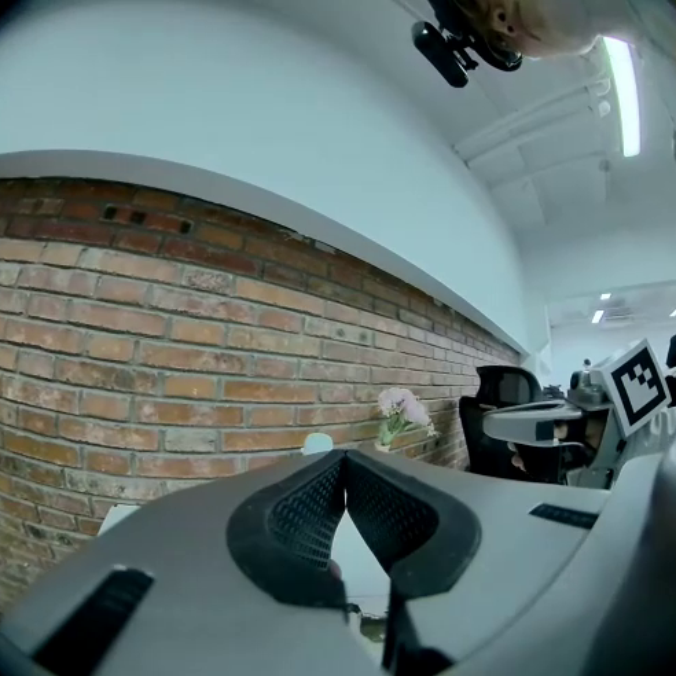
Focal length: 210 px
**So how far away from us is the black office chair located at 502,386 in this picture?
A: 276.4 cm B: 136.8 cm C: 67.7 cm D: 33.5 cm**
C

